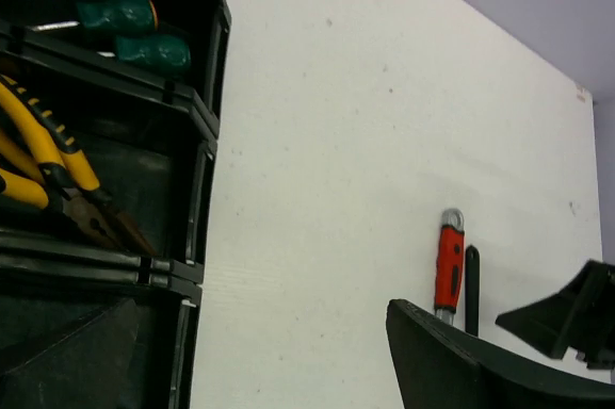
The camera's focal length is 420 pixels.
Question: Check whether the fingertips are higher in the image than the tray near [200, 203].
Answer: no

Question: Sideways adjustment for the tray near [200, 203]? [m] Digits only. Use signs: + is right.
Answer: -0.053

